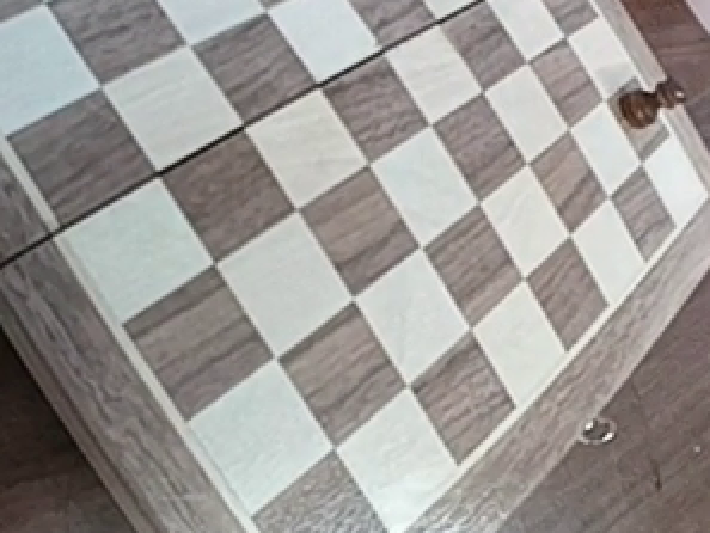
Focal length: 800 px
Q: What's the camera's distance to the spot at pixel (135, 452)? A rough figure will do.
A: 0.19 m
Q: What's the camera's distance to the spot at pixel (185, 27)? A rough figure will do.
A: 0.22 m
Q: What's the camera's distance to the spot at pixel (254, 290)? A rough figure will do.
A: 0.21 m
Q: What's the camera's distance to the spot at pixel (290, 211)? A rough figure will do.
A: 0.23 m
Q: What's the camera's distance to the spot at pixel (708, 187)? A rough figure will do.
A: 0.34 m
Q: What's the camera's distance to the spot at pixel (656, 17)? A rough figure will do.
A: 0.40 m
